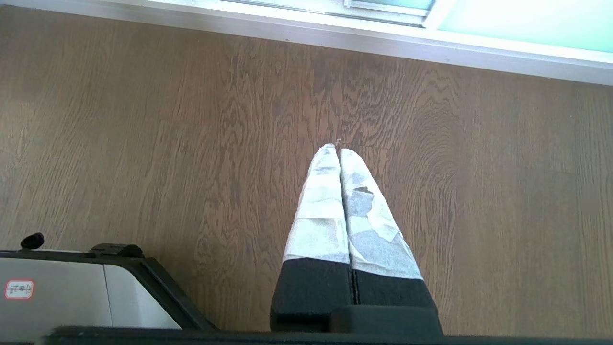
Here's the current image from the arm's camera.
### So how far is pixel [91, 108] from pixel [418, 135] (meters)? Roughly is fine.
0.72 meters

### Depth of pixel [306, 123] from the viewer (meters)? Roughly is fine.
0.68 meters

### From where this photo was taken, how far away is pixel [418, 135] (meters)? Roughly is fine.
0.69 meters

